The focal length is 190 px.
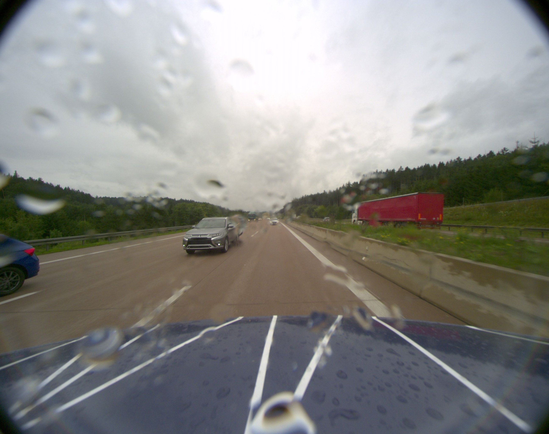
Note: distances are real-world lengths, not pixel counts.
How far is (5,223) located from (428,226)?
5324 centimetres

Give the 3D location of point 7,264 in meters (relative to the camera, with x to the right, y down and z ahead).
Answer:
(-5.95, 1.01, 4.28)

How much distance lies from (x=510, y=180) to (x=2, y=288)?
5133cm

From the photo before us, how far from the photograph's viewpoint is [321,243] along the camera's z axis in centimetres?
1082

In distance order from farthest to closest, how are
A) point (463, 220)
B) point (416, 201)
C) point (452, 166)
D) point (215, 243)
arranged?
point (452, 166) → point (416, 201) → point (463, 220) → point (215, 243)

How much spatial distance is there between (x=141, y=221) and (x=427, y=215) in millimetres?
84404

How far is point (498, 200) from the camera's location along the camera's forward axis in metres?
30.3

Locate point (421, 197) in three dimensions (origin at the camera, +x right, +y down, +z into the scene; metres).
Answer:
(14.11, -2.06, 18.69)

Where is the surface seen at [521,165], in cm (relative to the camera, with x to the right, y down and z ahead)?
(3772, -826, 2960)

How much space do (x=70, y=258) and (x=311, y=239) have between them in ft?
43.2

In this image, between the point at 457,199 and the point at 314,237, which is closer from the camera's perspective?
the point at 314,237

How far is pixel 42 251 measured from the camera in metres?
5.07

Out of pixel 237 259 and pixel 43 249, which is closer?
pixel 43 249

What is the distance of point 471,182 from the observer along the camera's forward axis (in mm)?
35089

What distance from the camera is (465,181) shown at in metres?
38.2

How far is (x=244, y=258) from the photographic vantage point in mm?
8051

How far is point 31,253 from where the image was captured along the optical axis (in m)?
4.80

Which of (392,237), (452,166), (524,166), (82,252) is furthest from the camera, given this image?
(452,166)

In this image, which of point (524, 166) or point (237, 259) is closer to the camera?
point (237, 259)

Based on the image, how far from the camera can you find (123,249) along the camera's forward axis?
38.8 feet

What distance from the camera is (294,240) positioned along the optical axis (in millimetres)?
13018

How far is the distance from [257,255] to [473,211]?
34.8 metres

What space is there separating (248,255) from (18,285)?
6341mm
